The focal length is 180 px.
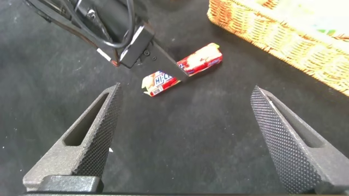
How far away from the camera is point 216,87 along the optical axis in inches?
10.75

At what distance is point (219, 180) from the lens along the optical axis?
22.6 cm

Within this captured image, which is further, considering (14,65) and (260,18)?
(14,65)

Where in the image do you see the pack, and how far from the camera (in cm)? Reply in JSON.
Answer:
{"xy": [204, 58], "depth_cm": 27.5}

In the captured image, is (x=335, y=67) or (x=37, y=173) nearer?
(x=37, y=173)

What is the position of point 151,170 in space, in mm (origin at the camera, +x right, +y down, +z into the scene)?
(-31, 98, 246)

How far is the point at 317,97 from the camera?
0.786 ft

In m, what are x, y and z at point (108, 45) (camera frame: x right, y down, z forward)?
(-0.075, -0.064, 0.204)

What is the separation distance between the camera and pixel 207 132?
25.0 centimetres

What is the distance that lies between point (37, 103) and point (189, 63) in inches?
11.30

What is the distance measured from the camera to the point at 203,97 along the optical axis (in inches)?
10.66

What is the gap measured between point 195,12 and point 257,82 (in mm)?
177

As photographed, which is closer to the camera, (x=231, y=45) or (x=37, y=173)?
(x=37, y=173)

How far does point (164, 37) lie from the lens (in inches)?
12.84

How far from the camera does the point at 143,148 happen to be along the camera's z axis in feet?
0.851

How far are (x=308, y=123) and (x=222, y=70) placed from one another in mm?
136

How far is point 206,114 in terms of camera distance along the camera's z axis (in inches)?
10.26

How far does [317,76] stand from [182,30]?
221mm
